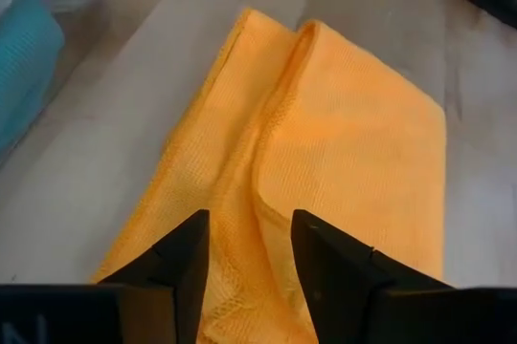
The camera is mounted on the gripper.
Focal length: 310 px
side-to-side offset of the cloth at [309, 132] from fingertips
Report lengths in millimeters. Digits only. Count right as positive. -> +40
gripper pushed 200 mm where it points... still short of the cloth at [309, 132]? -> No
